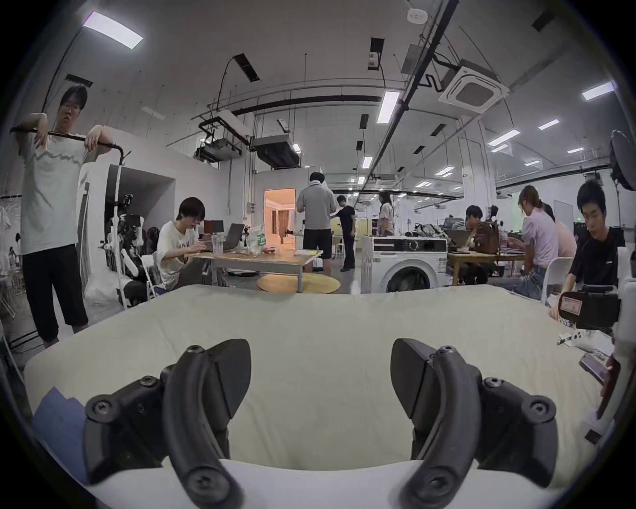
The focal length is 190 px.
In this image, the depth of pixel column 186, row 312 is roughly 61 centimetres.
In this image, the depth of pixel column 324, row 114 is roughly 546 centimetres.
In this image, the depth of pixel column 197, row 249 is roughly 115 centimetres.
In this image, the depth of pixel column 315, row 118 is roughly 566 centimetres.
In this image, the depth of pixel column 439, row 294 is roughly 85 centimetres.
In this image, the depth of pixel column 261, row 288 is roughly 150 centimetres.
